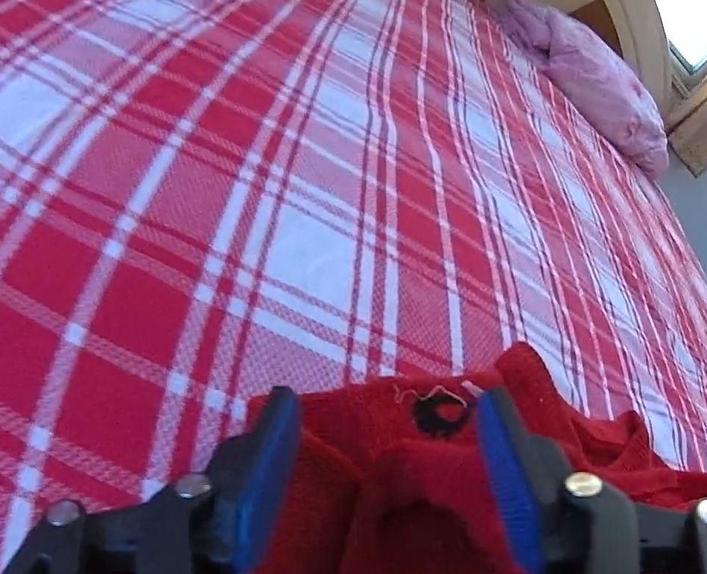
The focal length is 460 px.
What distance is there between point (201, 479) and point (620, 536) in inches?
2.98

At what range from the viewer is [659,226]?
2.613 ft

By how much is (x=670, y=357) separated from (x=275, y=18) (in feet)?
1.824

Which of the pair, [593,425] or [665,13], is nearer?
[593,425]

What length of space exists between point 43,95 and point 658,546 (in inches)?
11.24

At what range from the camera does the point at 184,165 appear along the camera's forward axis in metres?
0.205

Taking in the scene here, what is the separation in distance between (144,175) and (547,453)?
0.192m

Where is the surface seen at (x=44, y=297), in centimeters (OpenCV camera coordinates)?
(-11.1, 0.4, 13.7)

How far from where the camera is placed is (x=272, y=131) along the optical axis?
0.254m

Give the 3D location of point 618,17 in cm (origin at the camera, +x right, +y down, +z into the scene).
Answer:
(86.9, -90.8, 114.0)

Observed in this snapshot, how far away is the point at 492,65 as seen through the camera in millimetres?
699

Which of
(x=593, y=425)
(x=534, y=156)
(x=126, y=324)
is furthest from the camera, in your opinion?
(x=534, y=156)

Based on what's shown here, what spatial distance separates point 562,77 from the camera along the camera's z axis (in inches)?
36.06

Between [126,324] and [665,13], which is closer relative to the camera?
[126,324]

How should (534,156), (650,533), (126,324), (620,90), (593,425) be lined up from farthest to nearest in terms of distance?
(620,90) → (534,156) → (593,425) → (126,324) → (650,533)

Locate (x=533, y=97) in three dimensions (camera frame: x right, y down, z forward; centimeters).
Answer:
(31.8, -34.3, 72.5)

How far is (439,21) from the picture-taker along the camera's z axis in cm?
69.0

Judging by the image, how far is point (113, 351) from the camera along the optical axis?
14.2cm

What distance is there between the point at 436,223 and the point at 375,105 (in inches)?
5.12

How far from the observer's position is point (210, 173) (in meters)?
0.211

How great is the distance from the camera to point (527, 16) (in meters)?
1.014

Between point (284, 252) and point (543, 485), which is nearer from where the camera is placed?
point (543, 485)

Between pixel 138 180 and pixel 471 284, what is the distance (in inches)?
7.64
